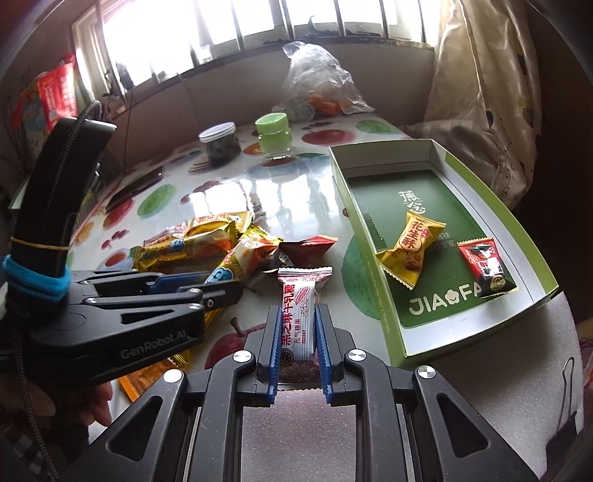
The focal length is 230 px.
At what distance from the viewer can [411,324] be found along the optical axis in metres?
0.14

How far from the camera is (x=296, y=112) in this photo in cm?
46.0

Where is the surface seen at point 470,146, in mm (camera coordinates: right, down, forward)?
(450, -274, 411)

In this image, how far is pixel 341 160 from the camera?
0.27 m

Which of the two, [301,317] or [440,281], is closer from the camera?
[301,317]

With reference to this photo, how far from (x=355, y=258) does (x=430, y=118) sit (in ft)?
2.06

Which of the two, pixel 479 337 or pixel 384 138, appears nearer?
pixel 479 337

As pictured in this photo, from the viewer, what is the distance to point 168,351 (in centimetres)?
7.8

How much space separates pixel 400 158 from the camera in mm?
260

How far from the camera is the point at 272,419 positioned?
0.355 feet

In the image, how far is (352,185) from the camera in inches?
9.80

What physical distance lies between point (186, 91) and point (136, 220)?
448mm

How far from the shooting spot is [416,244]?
155mm

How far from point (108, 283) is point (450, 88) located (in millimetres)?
825

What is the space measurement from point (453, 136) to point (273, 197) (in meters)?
0.52

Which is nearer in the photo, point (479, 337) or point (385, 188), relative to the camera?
point (479, 337)

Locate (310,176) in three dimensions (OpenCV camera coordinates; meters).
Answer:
(0.018, -0.099, 0.284)

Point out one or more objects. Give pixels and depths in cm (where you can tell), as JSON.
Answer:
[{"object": "curtain", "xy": [493, 92]}, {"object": "green box", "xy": [454, 247], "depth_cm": 16.6}, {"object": "red-black candy", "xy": [486, 268], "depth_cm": 12.8}, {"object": "yellow candy", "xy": [411, 248], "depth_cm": 15.3}]
